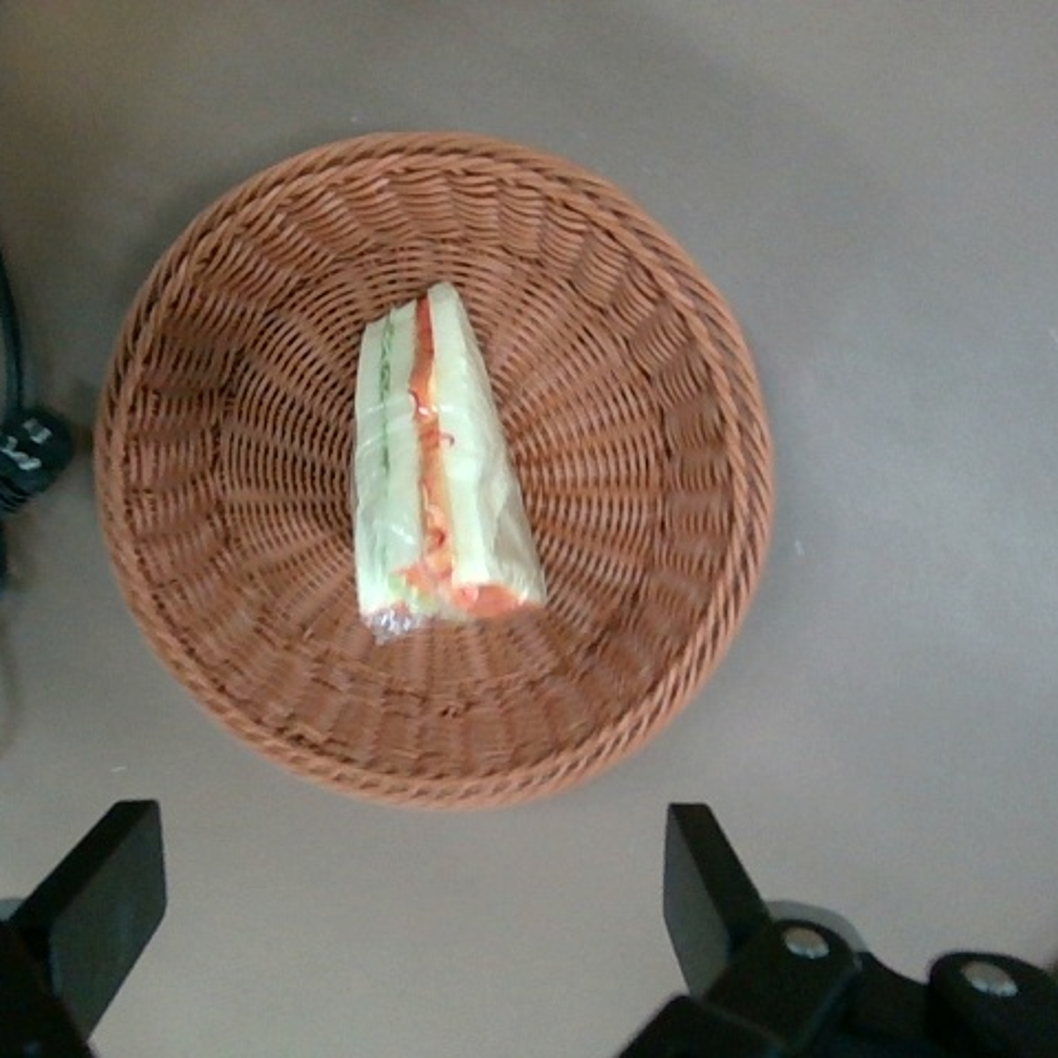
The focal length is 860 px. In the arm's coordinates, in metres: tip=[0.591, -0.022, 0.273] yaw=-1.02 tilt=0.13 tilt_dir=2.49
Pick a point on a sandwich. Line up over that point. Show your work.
Sandwich: at (439, 472)
Spot straight below the gripper: (498, 599)
Error right in the image ≈ -0.023 m
Error up in the image ≈ 0.042 m
Image right, in the arm's axes = (cos(yaw), sin(yaw)) = (cos(-1.02), sin(-1.02)) = (0.523, -0.852)
Image up, in the arm's axes = (-sin(yaw), cos(yaw)) = (0.852, 0.523)
Move = error right · image right + error up · image up = -0.023 · (0.523, -0.852) + 0.042 · (0.852, 0.523) = (0.024, 0.042) m
Goal = tip + move = (0.591, -0.022) + (0.024, 0.042) = (0.615, 0.020) m
Distance to move = √(0.024² + 0.042²) = 0.048 m
Lined up to begin with (within 0.02 m)? 0.048 ≥ 0.02, so no
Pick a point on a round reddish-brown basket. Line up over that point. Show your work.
Round reddish-brown basket: at (217, 331)
Spot straight below the gripper: (498, 599)
Error right in the image ≈ -0.137 m
Error up in the image ≈ 0.097 m
Image right, in the arm's axes = (cos(yaw), sin(yaw)) = (cos(-1.02), sin(-1.02)) = (0.523, -0.852)
Image up, in the arm's axes = (-sin(yaw), cos(yaw)) = (0.852, 0.523)
Move = error right · image right + error up · image up = -0.137 · (0.523, -0.852) + 0.097 · (0.852, 0.523) = (0.011, 0.167) m
Goal = tip + move = (0.591, -0.022) + (0.011, 0.167) = (0.602, 0.145) m
Distance to move = √(0.011² + 0.167²) = 0.167 m
Lined up to begin with (within 0.02 m)? 0.167 ≥ 0.02, so no
